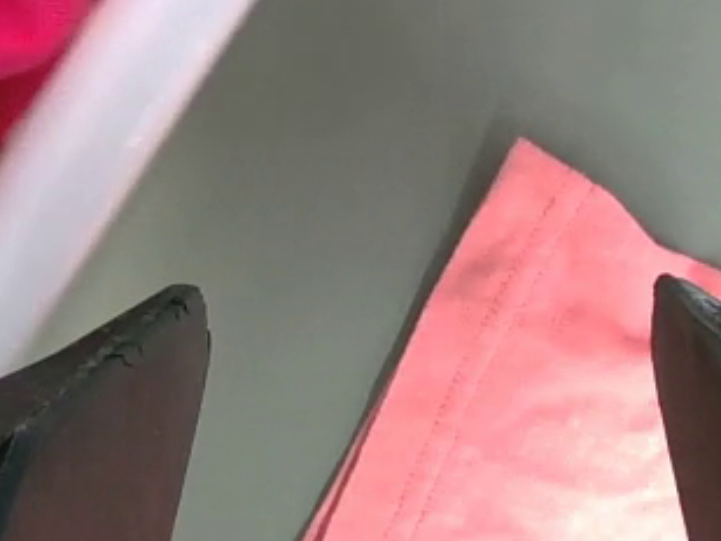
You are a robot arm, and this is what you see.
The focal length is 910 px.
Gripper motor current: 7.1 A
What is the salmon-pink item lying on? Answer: A grey surface
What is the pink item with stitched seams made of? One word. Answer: Fabric
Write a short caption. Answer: Two dark gripper fingers reach toward stitched cloth on a plain grey surface.
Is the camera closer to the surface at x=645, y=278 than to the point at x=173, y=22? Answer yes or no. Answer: no
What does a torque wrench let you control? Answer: How tightly a fastener is turned
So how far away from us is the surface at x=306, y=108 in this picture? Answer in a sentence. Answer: From the lens, the surface at x=306, y=108 is about 20.6 cm away.
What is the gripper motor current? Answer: 7.1 A
